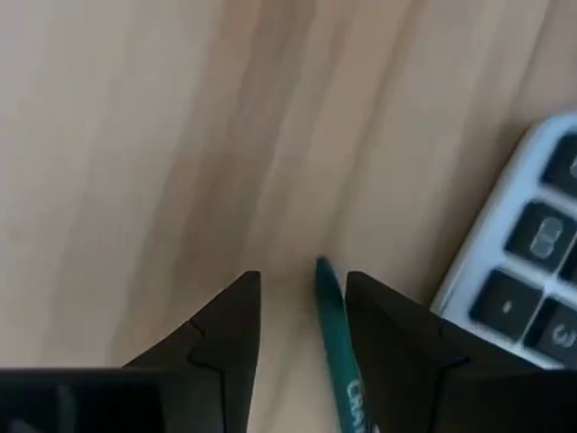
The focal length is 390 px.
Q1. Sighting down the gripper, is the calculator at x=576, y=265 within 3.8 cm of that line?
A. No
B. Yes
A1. A.

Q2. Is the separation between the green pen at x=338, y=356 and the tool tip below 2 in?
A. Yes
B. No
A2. A.

